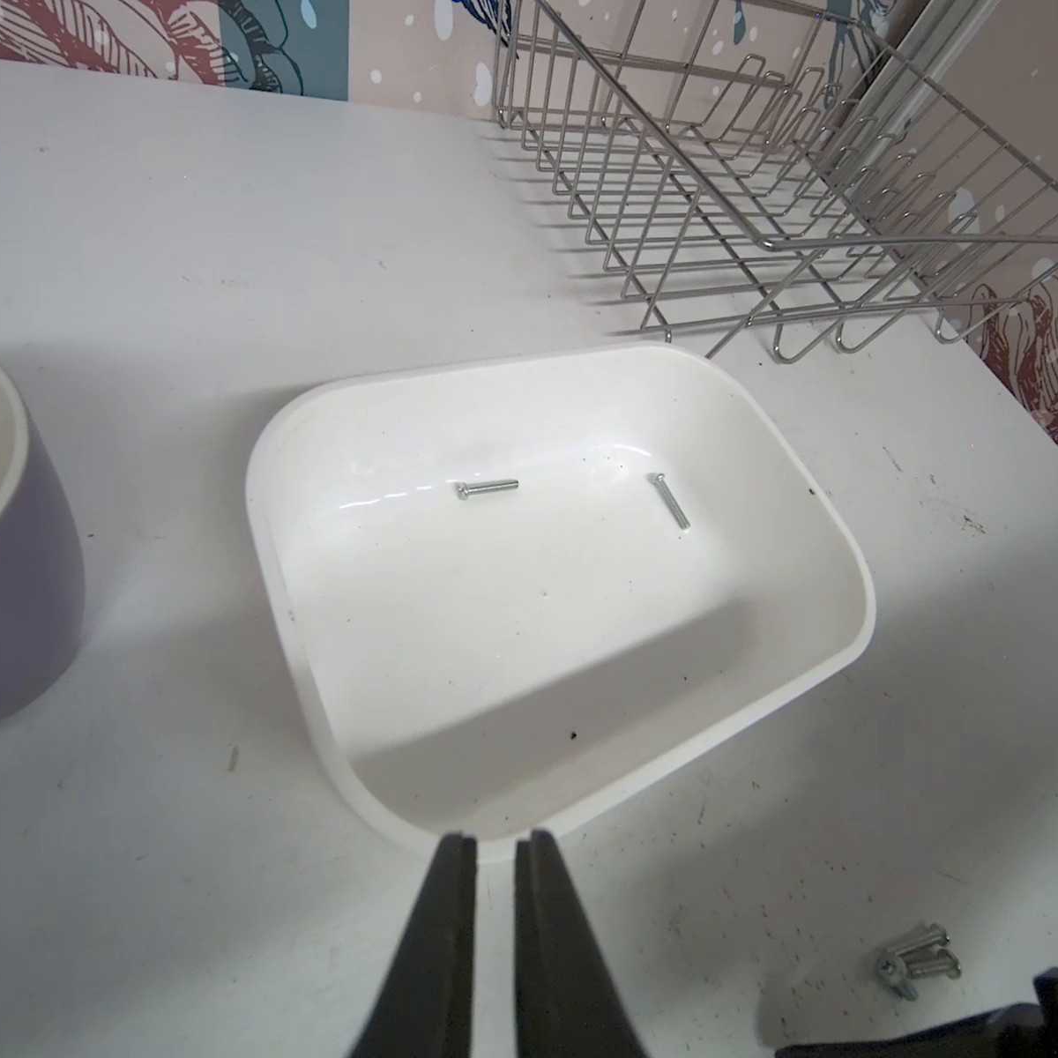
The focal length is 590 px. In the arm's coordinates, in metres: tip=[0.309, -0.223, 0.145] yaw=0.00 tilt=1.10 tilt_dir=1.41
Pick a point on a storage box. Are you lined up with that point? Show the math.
Storage box: pixel (577, 668)
Going straight down, the gripper lands at: (377, 908)
Gap right in the image ~ 0.079 m
Gap up in the image ~ 0.087 m
Image right, in the arm's axes = (cos(yaw), sin(yaw)) = (cos(0.00), sin(0.00)) = (1.000, 0.000)
Image up, in the arm's axes = (-sin(yaw), cos(yaw)) = (0.000, 1.000)
Move = gap right * image right + gap up * image up = 0.079 * (1.000, 0.000) + 0.087 * (0.000, 1.000) = (0.079, 0.087) m
New position = tip + move = (0.309, -0.223) + (0.079, 0.087) = (0.388, -0.136) m
Distance to move = sqrt(0.079**2 + 0.087**2) = 0.118 m
Lined up (within 0.02 m)? 0.118 >= 0.02, so no
